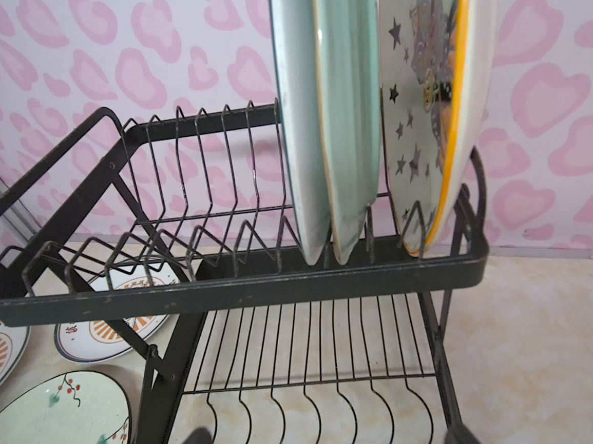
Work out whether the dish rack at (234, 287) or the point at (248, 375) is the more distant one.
point at (248, 375)
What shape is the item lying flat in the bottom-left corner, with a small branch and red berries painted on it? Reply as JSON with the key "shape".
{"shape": "round"}
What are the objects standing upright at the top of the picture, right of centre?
Plates
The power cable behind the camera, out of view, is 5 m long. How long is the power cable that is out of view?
5 m
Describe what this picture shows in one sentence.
A black wire dish rack holds several upright plates in front of a wall with a pink heart pattern, with more plates lying on the surface to the left.
